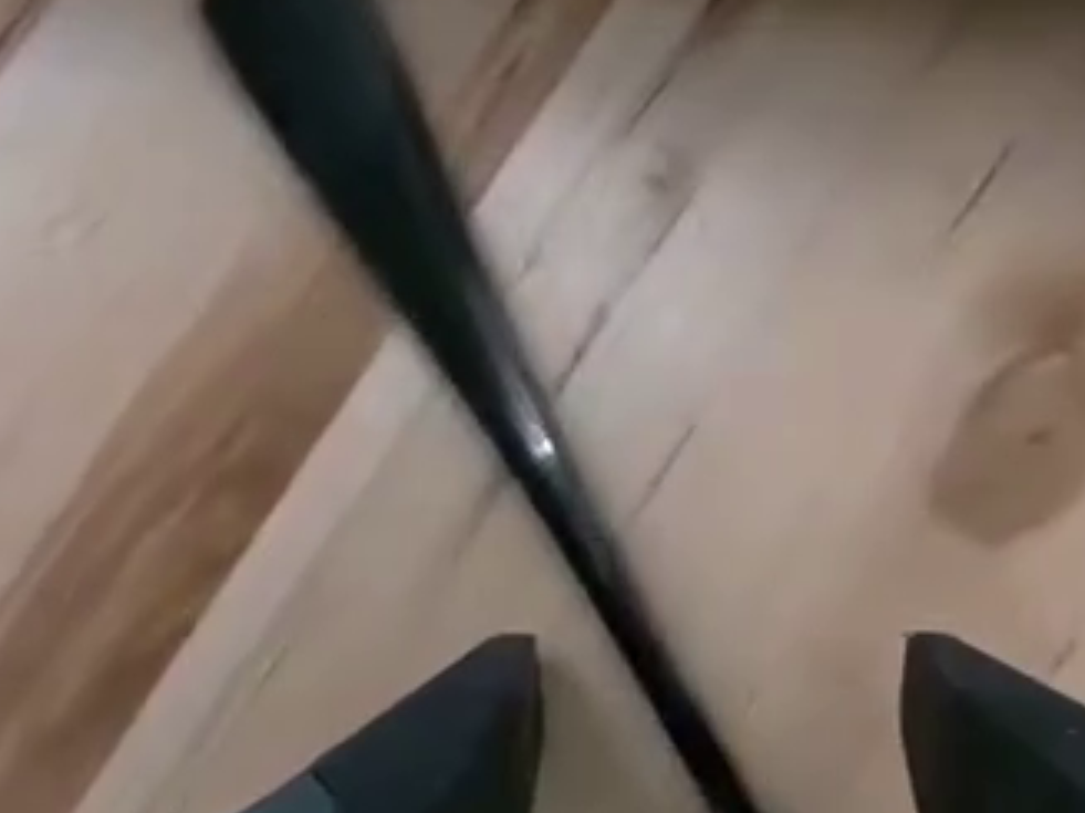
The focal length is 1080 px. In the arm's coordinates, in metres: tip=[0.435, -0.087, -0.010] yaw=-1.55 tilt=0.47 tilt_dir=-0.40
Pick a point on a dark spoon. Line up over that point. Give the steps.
Dark spoon: pixel (446, 260)
Spot straight below the gripper: (730, 686)
Error right in the picture: about -0.029 m
Error up in the picture: about 0.042 m
Picture right, in the arm's axes = (cos(yaw), sin(yaw)) = (cos(-1.55), sin(-1.55)) = (0.021, -1.000)
Picture up, in the arm's axes = (-sin(yaw), cos(yaw)) = (1.000, 0.021)
Move = error right * picture right + error up * picture up = -0.029 * (0.021, -1.000) + 0.042 * (1.000, 0.021) = (0.041, 0.030) m
Goal = tip + move = (0.435, -0.087) + (0.041, 0.030) = (0.476, -0.057) m
Distance to move = sqrt(0.041^2 + 0.030^2) = 0.051 m
Lined up before the move (within 0.02 m)? 0.051 >= 0.02, so no
